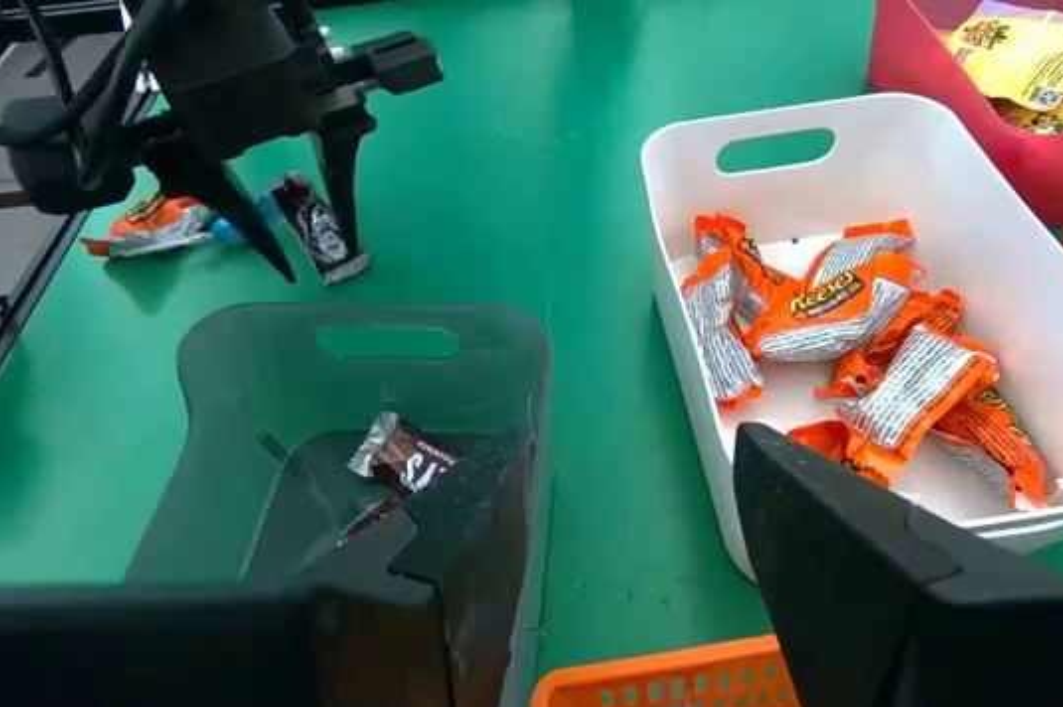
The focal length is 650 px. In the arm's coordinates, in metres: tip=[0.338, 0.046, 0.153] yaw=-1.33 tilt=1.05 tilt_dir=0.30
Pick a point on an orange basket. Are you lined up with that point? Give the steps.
Orange basket: pixel (718, 678)
Where the gripper would land if lowered straight down: (638, 683)
Gap right in the picture ≈ 0.023 m
Gap up in the picture ≈ -0.009 m
Picture right, in the arm's axes = (cos(yaw), sin(yaw)) = (cos(-1.33), sin(-1.33)) = (0.238, -0.971)
Picture up, in the arm's axes = (-sin(yaw), cos(yaw)) = (0.971, 0.238)
Move = gap right × picture right + gap up × picture up = 0.023 × (0.238, -0.971) + (-0.009) × (0.971, 0.238) = (-0.003, -0.024) m
Target = tip + move = (0.338, 0.046) + (-0.003, -0.024) = (0.335, 0.022) m
Length of the move = √((-0.003)² + (-0.024)²) = 0.024 m
Lined up (within 0.02 m)? 0.024 ≥ 0.02, so no
